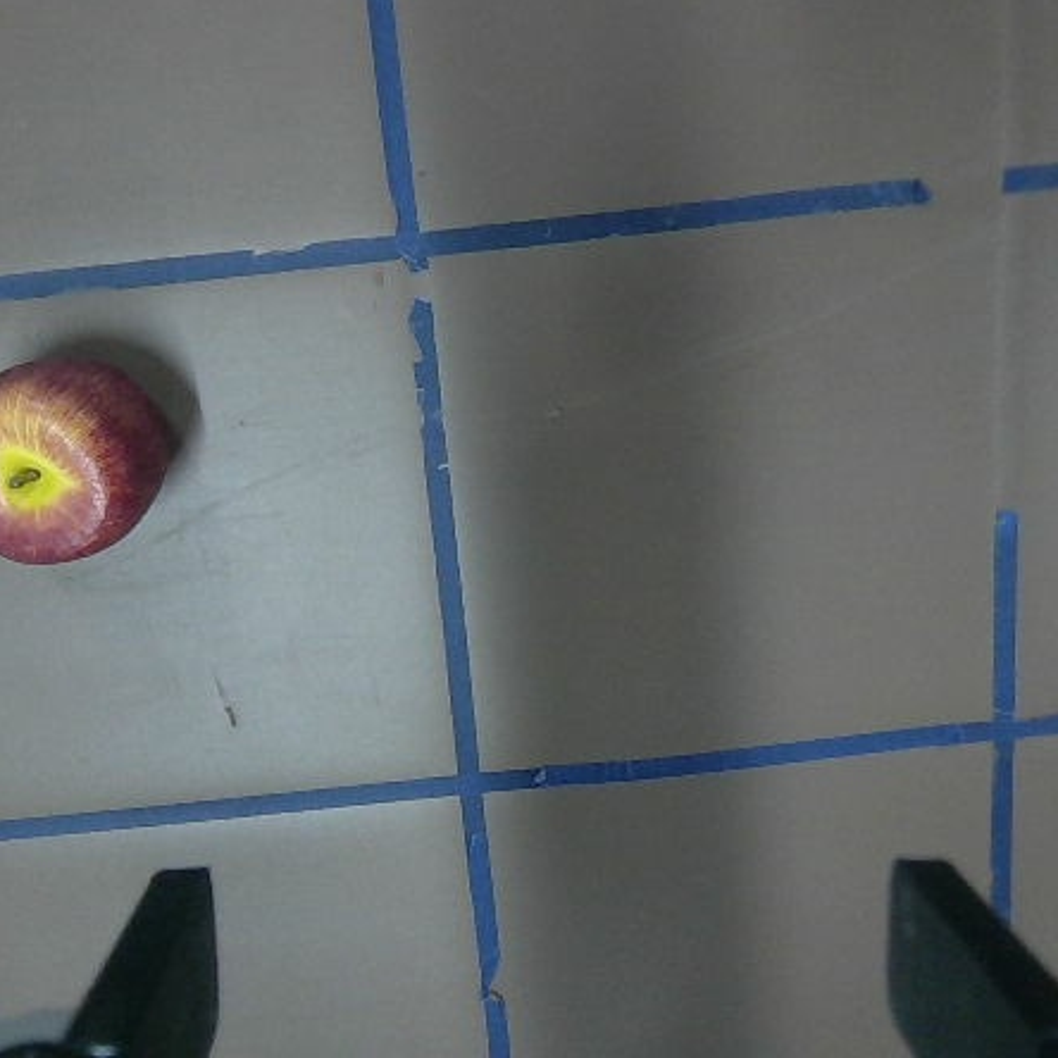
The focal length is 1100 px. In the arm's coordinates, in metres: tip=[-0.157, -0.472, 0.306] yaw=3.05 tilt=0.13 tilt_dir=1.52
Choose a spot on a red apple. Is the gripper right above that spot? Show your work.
Red apple: pixel (58, 451)
Spot straight below the gripper: (485, 456)
Offset right in the picture ≈ -0.159 m
Offset up in the picture ≈ 0.015 m
Picture right, in the arm's axes = (cos(yaw), sin(yaw)) = (cos(3.05), sin(3.05)) = (-0.996, 0.091)
Picture up, in the arm's axes = (-sin(yaw), cos(yaw)) = (-0.091, -0.996)
Move = offset right * picture right + offset up * picture up = -0.159 * (-0.996, 0.091) + 0.015 * (-0.091, -0.996) = (0.157, -0.029) m
New position = tip + move = (-0.157, -0.472) + (0.157, -0.029) = (0.000, -0.501) m
Length of the move = sqrt(0.157^2 + (-0.029)^2) = 0.160 m
Lined up (within 0.02 m)? 0.160 >= 0.02, so no
